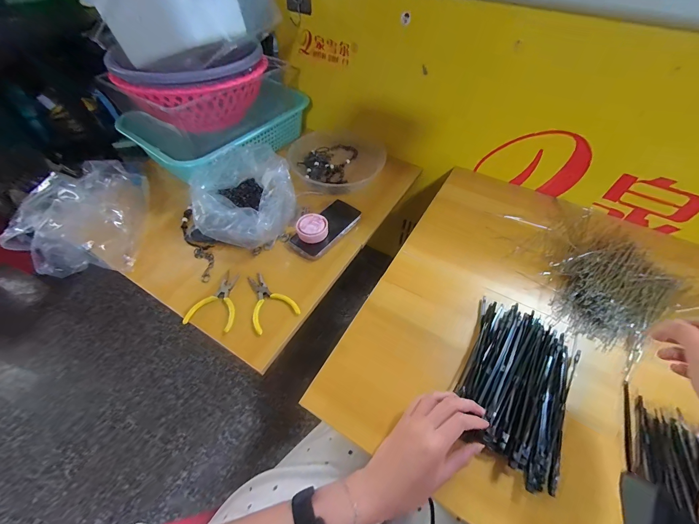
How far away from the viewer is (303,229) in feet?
1.896

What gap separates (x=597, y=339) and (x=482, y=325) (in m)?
0.166

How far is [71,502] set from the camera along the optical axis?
0.740 meters

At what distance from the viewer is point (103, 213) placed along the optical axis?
24.00 inches

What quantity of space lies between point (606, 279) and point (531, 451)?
11.83 inches

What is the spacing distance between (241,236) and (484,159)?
0.523 metres

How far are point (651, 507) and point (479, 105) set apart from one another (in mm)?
702

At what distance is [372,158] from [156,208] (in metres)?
0.497

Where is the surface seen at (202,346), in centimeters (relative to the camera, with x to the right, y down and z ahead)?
(-46.9, 26.9, 96.7)

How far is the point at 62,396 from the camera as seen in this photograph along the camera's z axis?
88.7 cm

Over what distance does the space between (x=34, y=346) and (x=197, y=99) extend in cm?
97.4

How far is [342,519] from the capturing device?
304mm

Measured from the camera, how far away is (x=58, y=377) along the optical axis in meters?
0.916

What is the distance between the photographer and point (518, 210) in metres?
0.602

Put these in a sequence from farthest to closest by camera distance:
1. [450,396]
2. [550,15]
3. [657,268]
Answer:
[550,15] > [657,268] > [450,396]

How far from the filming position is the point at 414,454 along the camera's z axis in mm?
314

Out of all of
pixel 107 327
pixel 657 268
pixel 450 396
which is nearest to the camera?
pixel 450 396

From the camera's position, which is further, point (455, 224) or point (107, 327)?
point (107, 327)

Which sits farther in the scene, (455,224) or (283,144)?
(283,144)

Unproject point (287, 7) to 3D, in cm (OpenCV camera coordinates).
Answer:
(-12.9, -52.9, 63.1)

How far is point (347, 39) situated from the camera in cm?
62.7

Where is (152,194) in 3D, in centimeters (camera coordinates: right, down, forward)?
(-43.3, -14.9, 67.0)

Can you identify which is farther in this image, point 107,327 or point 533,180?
point 107,327
